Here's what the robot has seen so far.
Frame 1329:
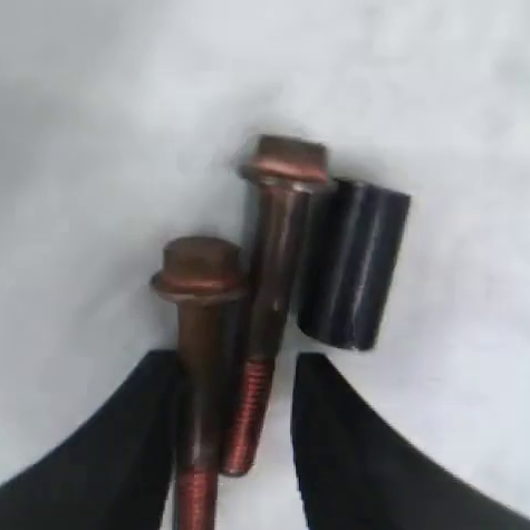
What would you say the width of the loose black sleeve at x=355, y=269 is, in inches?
0.6
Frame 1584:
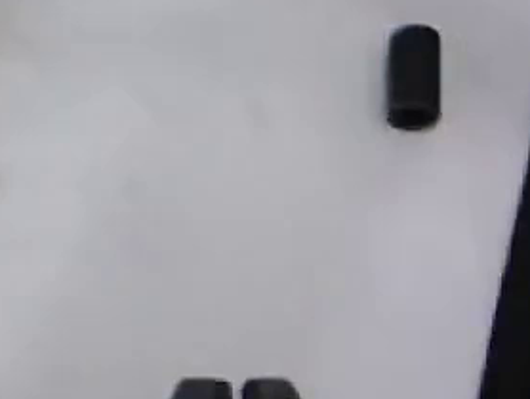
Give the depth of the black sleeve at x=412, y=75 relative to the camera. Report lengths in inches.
12.3
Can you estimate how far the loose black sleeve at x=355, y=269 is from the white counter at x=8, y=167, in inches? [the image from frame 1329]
2.6
